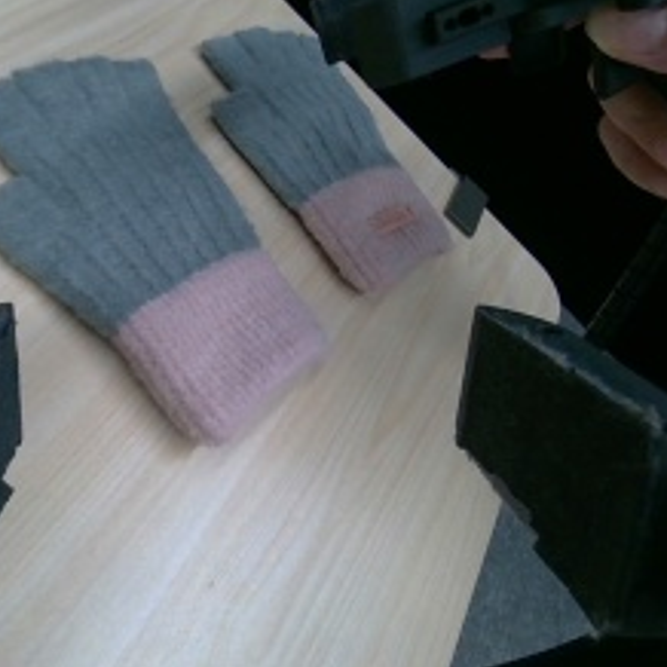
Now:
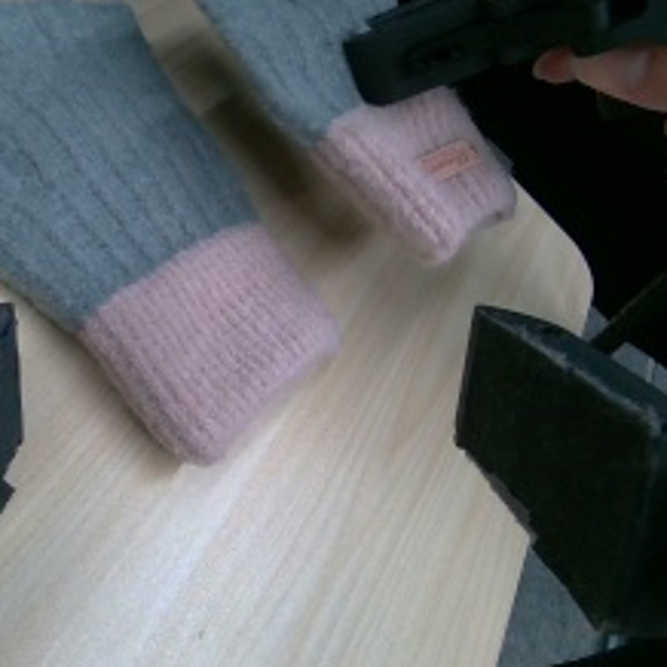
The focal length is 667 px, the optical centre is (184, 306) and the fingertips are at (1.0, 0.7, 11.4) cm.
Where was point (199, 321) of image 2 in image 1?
[211, 328]
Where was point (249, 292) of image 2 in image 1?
[252, 305]
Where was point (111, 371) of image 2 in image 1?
[139, 368]
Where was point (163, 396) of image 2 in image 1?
[182, 389]
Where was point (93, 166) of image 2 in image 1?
[123, 201]
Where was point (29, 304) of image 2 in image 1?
[71, 313]
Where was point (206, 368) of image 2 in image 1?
[217, 367]
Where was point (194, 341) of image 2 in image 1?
[207, 345]
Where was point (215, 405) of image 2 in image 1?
[224, 397]
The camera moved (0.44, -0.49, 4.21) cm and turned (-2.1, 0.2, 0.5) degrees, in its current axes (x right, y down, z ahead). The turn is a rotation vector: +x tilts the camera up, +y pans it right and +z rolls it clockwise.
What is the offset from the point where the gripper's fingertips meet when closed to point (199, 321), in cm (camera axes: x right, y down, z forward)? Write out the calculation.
Same point in image 1: (211, 328)
Lens distortion: small, but the shift is too small to rely on once the turn is undone
Depth ~ 19.5 cm
Right of the camera = (x - centre x) * depth / focal length = (199 - 184) * 19.5 / 667 = 0.4 cm
Down from the camera = (y - centre y) * depth / focal length = (321 - 306) * 19.5 / 667 = 0.4 cm
Offset = (right, down, depth) - fingertips = (0.4, 0.4, 19.5) - (1.0, 0.7, 11.4) = (-0.6, -0.3, 8.1) cm
Between the fingers? no
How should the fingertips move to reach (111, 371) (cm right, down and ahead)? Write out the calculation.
Same point in image 1: (139, 368)
Lens distortion: small
Without the rotation = (139, 368) rotated by (2.1, -0.2, -0.5) degrees = (137, 344)
Parallax in y = 344 - 371 = -27 px
Pixels from centre = 344 - 306 = 38 px
Depth = (focal length * move down - pixels from centre * move ahead) / parallax = (667 * (-0.49) - 38 * 4.21) / (-27) = (-326.83 - 159.98) / (-27) = -486.81 / (-27) = 18.0 cm
Right of the camera = (x - centre x) * depth / focal length = (111 - 184) * 18.0 / 667 = -2.0 cm
Down from the camera = (y - centre y) * depth / focal length = (371 - 306) * 18.0 / 667 = 1.8 cm
Offset = (right, down, depth) - fingertips = (-2.0, 1.8, 18.0) - (1.0, 0.7, 11.4) = (-3.0, 1.1, 6.6) cm
Between the fingers? no
